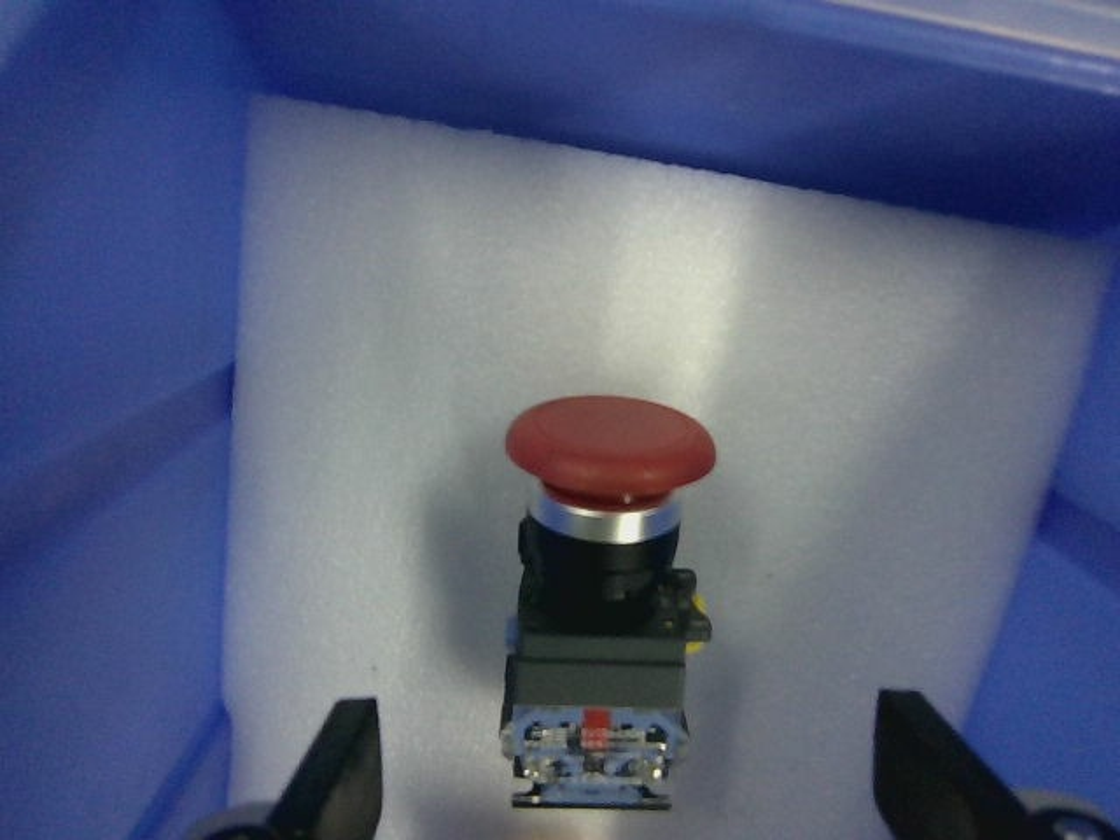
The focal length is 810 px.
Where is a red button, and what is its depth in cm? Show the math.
Location: (604, 454)
Endpoints: (508, 452), (714, 452)
Apparent size = 714 - 508 = 206 px
Actual size ≈ 4.1 cm
Distance from the camera = focal length × actual size / apparent size = 810 × 4.1 / 206 = 16.1 cm
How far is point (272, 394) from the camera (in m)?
0.171
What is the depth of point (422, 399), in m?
0.173
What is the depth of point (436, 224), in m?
0.163
